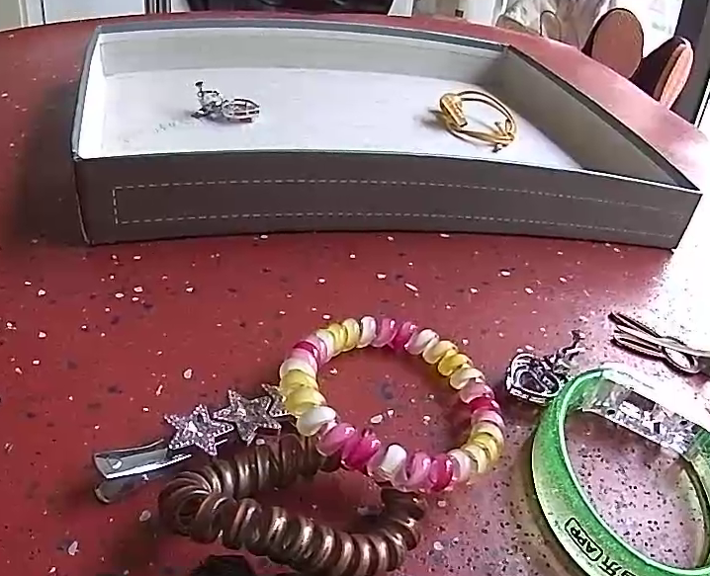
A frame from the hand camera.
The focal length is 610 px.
farther from lens, pixel (579, 535) or pixel (370, 224): Pixel (370, 224)
pixel (298, 500) vs pixel (44, 313) closest: Pixel (298, 500)
pixel (253, 208) camera range: 8.7 inches
how much farther pixel (100, 258) is than pixel (185, 457): 2.6 inches
pixel (100, 258) → pixel (370, 224) length: 4.0 inches
